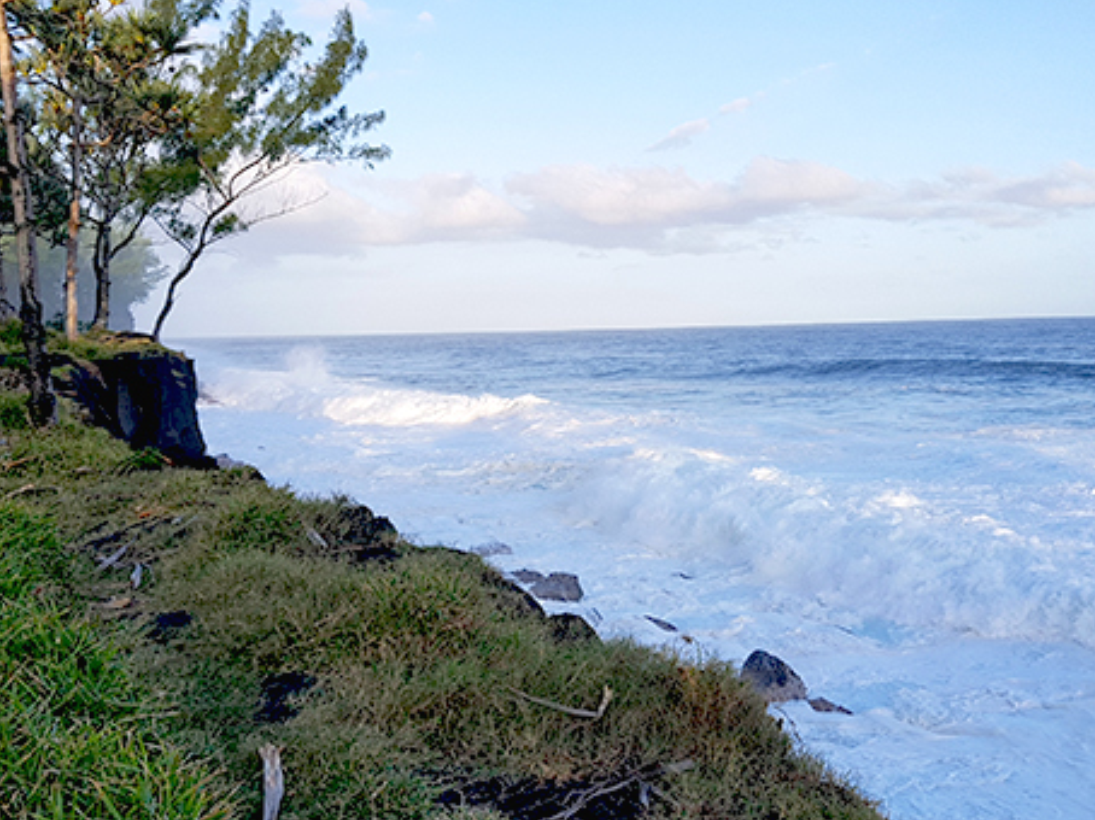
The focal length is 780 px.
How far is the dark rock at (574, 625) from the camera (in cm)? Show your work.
Opposite edges: (549, 617), (599, 639)
Real size ~ 40.2 cm
Apparent size = sqrt((599 - 549)**2 + (639 - 617)**2) = 55 px
Distance from the camera = focal length * real size / apparent size = 780 * 40.2 / 55 = 570.1 cm
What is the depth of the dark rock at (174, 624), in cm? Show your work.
Opposite edges: (151, 637), (186, 610)
Real size ~ 27.9 cm
Apparent size = sqrt((186 - 151)**2 + (637 - 610)**2) = 44 px
Distance from the camera = focal length * real size / apparent size = 780 * 27.9 / 44 = 494.6 cm
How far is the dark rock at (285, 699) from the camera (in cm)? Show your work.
Opposite edges: (261, 684), (315, 684)
Real size ~ 29.5 cm
Apparent size = 315 - 261 = 54 px
Distance from the camera = focal length * real size / apparent size = 780 * 29.5 / 54 = 426.1 cm
